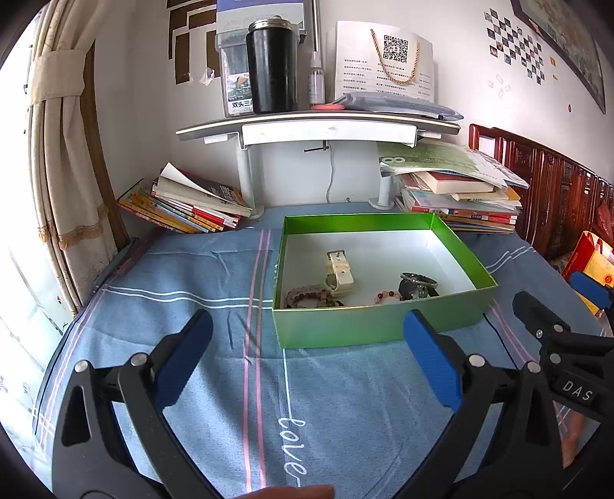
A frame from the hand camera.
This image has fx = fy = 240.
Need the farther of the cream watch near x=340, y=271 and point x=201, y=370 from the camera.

cream watch near x=340, y=271

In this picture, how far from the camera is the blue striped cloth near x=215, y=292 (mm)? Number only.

348

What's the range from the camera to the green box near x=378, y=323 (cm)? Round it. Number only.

23

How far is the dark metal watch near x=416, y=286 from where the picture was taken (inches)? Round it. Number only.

12

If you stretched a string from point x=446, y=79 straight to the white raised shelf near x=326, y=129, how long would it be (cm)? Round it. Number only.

53

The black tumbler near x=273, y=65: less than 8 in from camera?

Nope

